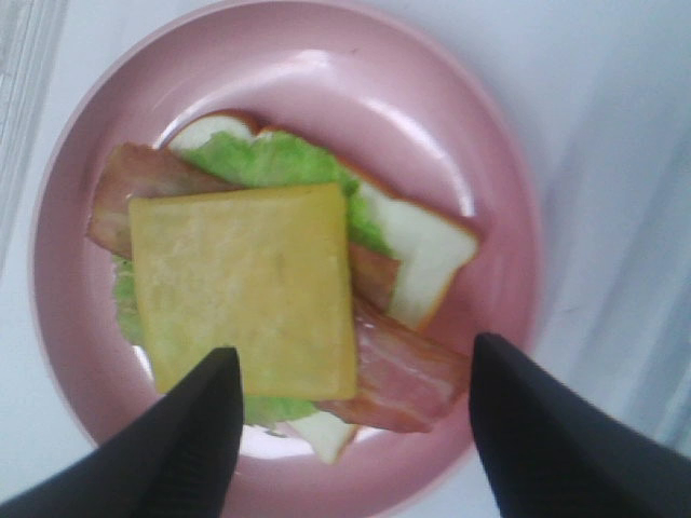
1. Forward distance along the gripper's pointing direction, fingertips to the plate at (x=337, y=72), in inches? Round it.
5 in
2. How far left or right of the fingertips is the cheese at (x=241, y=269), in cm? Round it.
4 cm left
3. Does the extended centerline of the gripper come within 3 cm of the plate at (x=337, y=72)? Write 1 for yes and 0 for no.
0
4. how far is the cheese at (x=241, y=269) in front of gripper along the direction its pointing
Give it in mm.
84 mm
